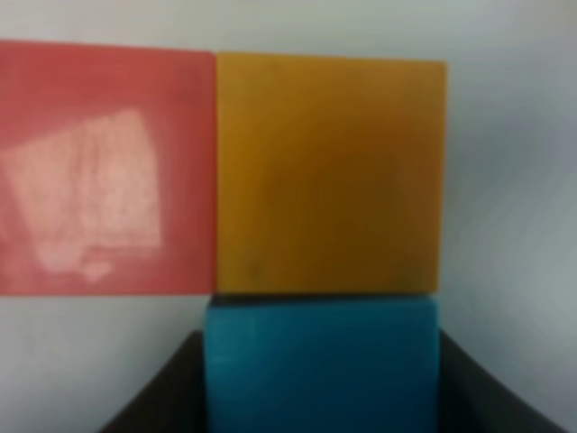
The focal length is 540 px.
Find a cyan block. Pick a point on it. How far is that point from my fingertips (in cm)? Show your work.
Where the fingertips would meet: at (307, 359), depth ≈ 12.0 cm
Cyan block: at (320, 362), depth ≈ 10.1 cm
Ahead = object depth - fingertip depth = 10.1 - 12.0 = -1.9 cm
Right of the fingertips ≈ 0.2 cm
Down from the fingertips ≈ -0.4 cm
Total distance = √(ahead² + right² + down²) = √((-1.9)² + 0.2² + (-0.4)²) = 2.0 cm
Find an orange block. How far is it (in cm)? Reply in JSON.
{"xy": [329, 172], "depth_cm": 9.7}
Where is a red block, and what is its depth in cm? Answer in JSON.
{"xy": [104, 166], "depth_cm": 9.6}
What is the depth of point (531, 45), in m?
0.139
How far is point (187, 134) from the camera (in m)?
0.096
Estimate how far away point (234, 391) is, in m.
0.100
